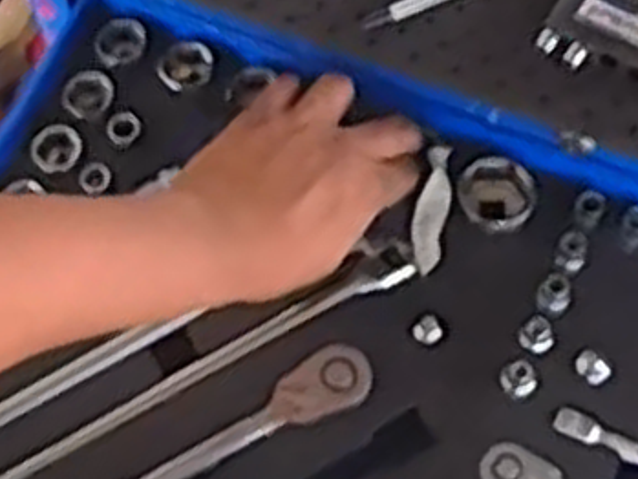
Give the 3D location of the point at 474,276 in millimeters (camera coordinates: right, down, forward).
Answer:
(81, 20, 700)

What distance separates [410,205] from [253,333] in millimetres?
106

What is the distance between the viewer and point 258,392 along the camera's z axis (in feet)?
2.229

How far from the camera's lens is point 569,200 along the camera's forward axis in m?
0.710

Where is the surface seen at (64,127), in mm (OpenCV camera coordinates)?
(-142, -63, 741)

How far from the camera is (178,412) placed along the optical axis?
679mm

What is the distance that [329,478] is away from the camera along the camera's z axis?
656mm

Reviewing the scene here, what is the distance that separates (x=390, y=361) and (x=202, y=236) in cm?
14.0

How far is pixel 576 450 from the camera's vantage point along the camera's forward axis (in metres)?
0.666

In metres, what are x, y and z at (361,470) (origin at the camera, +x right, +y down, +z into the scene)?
(0.021, 0.114, 0.658)

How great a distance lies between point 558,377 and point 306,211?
16.0 centimetres

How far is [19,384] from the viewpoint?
2.255 feet

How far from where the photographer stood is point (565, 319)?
2.263ft

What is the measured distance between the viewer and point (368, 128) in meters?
0.671

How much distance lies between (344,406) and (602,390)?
130 mm

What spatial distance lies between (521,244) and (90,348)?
232 mm

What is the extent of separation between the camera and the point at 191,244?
23.19 inches
